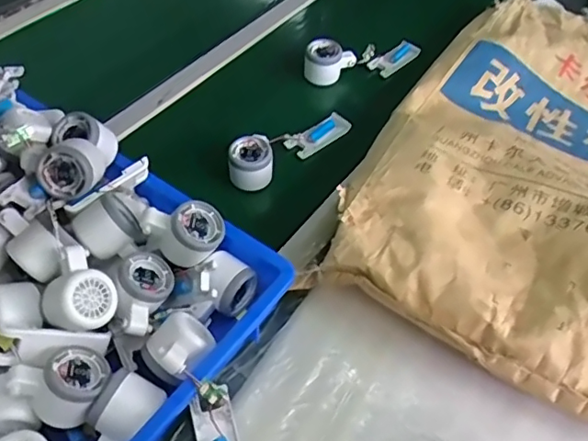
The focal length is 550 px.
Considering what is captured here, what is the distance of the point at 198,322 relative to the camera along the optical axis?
578 millimetres

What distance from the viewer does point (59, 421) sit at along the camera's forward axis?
508 millimetres

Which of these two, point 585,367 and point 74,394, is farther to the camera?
point 585,367

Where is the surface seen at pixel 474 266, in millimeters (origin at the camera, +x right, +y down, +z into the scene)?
(194, 50, 596)

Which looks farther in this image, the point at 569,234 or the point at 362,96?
the point at 362,96

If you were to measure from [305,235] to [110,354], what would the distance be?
0.912 feet

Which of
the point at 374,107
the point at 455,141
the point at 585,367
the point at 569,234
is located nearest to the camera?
the point at 585,367

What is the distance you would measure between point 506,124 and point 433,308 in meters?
0.369

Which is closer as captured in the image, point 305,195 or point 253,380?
point 253,380

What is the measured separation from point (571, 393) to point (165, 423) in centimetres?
39.2

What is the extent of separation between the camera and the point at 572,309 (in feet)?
1.820

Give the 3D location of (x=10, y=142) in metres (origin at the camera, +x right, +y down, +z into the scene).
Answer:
(-0.314, -0.086, 0.615)

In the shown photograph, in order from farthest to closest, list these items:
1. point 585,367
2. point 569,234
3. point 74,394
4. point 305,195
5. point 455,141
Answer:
point 305,195
point 455,141
point 569,234
point 585,367
point 74,394

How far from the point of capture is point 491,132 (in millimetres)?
749

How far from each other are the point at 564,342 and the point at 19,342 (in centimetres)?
52.2

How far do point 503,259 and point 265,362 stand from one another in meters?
0.284

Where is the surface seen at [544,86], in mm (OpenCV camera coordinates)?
(396, -211, 876)

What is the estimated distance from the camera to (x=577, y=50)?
3.009ft

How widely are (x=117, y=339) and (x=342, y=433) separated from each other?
9.76 inches

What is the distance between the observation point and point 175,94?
0.885 meters

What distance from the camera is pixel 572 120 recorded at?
0.853 metres

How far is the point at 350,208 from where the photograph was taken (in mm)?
639

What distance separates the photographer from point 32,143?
62.4cm
